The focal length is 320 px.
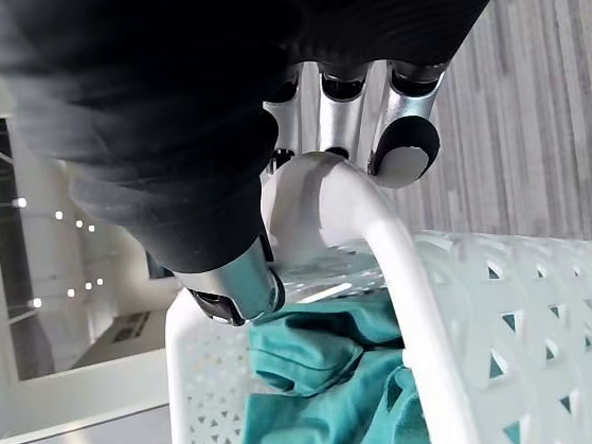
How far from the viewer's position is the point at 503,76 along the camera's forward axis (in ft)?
2.363

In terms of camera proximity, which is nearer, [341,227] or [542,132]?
[341,227]

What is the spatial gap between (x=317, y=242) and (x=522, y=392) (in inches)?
2.11

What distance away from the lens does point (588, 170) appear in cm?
60.2

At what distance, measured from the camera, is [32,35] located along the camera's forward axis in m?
0.039

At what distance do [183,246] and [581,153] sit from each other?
2.558 feet

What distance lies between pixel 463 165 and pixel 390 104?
844 mm

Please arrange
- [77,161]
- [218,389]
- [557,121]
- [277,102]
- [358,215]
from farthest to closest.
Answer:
[557,121] → [218,389] → [277,102] → [358,215] → [77,161]

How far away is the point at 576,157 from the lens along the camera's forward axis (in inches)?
24.28

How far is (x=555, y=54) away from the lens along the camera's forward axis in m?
0.621

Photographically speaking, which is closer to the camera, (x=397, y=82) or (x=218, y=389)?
(x=397, y=82)

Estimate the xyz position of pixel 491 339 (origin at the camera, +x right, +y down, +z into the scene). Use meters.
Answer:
(0.040, 0.024, 0.067)

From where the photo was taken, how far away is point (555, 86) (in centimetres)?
62.9

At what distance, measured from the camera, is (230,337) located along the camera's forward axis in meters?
0.224

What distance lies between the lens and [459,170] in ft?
2.850

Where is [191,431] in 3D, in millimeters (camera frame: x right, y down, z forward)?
(-70, 139, 208)

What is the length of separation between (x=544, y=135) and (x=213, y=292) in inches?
31.52

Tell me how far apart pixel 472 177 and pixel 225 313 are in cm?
88.7

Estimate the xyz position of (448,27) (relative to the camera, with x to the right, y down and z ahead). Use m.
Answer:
(0.035, -0.045, 0.076)

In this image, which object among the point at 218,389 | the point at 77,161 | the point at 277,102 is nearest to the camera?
the point at 77,161

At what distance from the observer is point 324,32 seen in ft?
0.216

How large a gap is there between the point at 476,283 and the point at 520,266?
0.80 inches

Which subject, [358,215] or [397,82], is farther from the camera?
[397,82]
